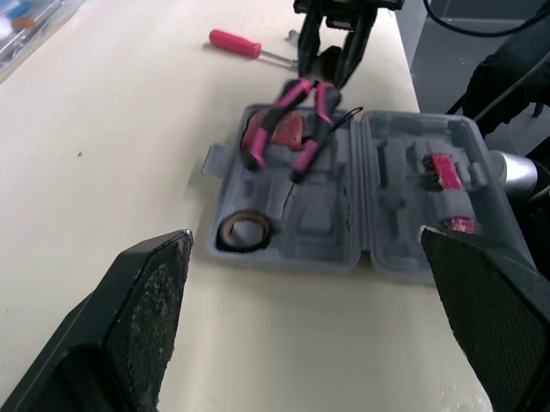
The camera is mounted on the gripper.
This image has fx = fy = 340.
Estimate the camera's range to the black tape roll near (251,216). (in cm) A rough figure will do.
27 cm.
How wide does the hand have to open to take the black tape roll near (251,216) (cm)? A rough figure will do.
4 cm.
